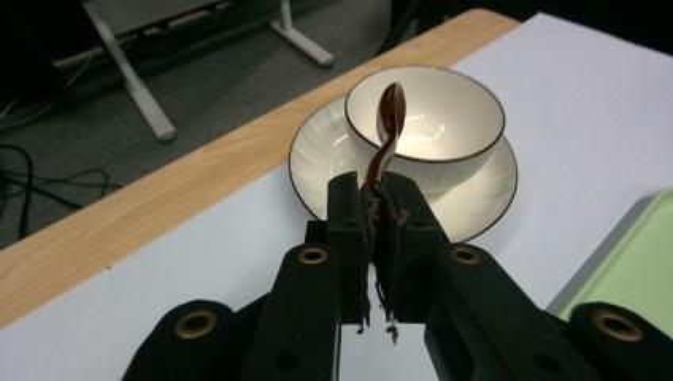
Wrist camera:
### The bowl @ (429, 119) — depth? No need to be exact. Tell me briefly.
Roughly 0.29 metres.

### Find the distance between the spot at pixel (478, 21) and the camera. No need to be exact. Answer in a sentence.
Its depth is about 0.52 metres.

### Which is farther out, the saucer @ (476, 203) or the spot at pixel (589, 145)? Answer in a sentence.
The farther one is the spot at pixel (589, 145).

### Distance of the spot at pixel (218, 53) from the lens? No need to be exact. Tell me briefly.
1.68 metres or so.

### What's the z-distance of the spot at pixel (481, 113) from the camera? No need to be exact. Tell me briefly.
Roughly 0.27 metres from the viewpoint.

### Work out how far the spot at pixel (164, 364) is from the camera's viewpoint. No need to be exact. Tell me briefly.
Estimated at 0.05 metres.

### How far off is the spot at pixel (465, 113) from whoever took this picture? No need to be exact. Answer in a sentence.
That's 0.28 metres.

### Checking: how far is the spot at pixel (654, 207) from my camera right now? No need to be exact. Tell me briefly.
Roughly 0.27 metres from the viewpoint.

